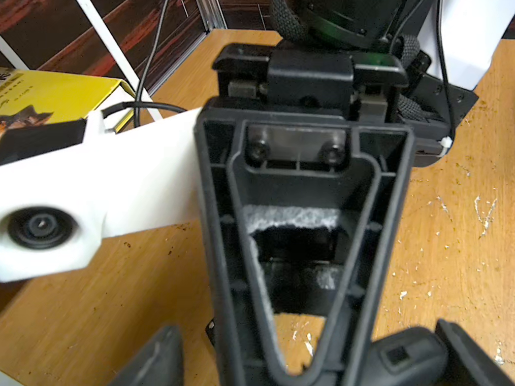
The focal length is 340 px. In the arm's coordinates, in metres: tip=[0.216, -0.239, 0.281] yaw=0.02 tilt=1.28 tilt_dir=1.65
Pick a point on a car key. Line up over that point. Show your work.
Car key: pixel (398, 357)
Going straight down, the gripper lands at: (303, 338)
Error right in the image ~ 0.024 m
Error up in the image ~ -0.008 m
Image right, in the arm's axes = (cos(yaw), sin(yaw)) = (cos(0.02), sin(0.02)) = (1.000, 0.020)
Image up, in the arm's axes = (-sin(yaw), cos(yaw)) = (-0.020, 1.000)
Move = error right * image right + error up * image up = 0.024 * (1.000, 0.020) + (-0.008) * (-0.020, 1.000) = (0.024, -0.008) m
New position = tip + move = (0.216, -0.239) + (0.024, -0.008) = (0.240, -0.247) m
Distance to move = sqrt(0.024**2 + (-0.008)**2) = 0.025 m
Already lined up (within 0.02 m)? 0.025 >= 0.02, so no
